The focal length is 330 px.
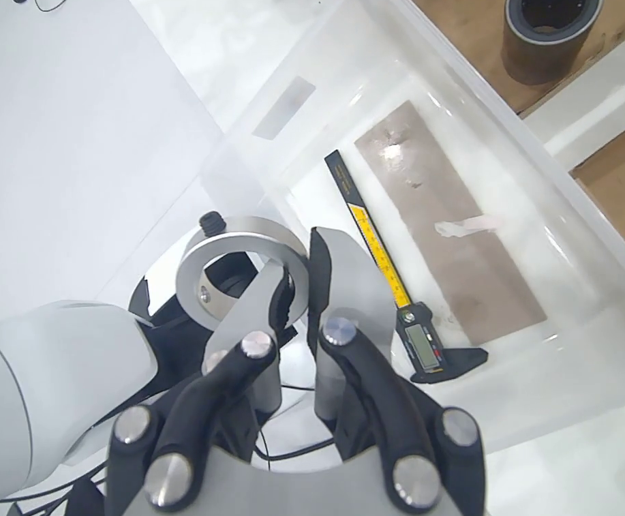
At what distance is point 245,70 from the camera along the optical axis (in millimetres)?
357

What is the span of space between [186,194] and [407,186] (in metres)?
1.26

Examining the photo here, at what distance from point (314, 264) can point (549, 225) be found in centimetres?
22.8

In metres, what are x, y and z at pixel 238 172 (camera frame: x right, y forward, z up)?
(-0.069, 0.304, 0.081)

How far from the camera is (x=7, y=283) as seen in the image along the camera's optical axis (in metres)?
2.11

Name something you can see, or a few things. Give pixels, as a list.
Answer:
- silver metal ring (187, 279)

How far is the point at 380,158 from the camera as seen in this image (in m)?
0.30

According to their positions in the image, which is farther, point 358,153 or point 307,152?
point 307,152

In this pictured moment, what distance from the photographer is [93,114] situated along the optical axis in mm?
1568

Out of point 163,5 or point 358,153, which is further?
point 163,5

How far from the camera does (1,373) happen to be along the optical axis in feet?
1.14

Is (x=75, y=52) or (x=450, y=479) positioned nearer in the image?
(x=450, y=479)

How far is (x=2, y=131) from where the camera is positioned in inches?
77.51

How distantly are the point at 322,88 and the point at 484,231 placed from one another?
180mm

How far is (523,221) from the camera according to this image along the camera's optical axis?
259 mm

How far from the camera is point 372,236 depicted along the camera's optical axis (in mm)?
308

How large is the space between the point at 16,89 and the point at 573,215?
9.218ft

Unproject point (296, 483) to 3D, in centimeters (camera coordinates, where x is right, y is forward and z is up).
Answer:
(-0.3, 5.8, -4.1)
